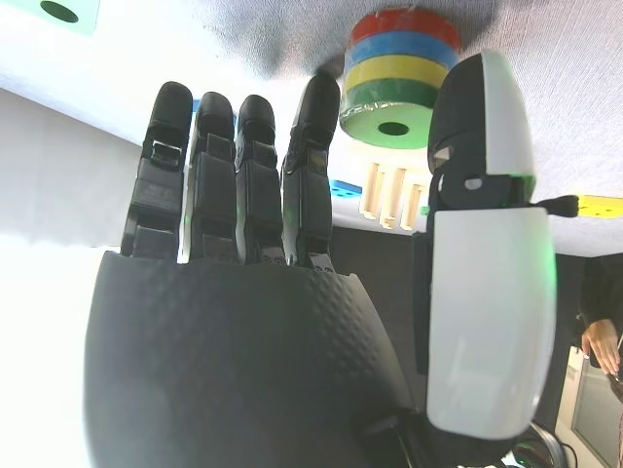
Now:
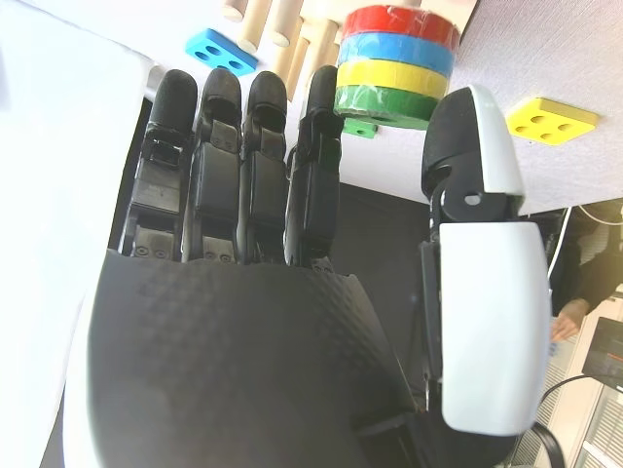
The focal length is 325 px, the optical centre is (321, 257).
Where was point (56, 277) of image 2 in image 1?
hidden
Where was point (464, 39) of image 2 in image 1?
hidden
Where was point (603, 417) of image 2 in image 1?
out of view
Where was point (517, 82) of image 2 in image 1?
[559, 190]
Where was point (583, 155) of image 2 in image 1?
out of view
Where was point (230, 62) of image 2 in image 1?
[346, 193]
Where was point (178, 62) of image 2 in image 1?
hidden
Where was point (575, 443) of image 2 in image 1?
out of view
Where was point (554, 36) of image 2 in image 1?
[573, 173]
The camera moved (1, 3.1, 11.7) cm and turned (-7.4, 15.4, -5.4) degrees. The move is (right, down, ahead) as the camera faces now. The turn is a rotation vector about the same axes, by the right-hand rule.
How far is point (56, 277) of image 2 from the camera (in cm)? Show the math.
Match in image 1: hidden, so can't triangulate
Estimated depth ≈ 40.2 cm
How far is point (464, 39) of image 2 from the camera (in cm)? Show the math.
Match in image 1: hidden, so can't triangulate
Estimated depth ≈ 18.0 cm
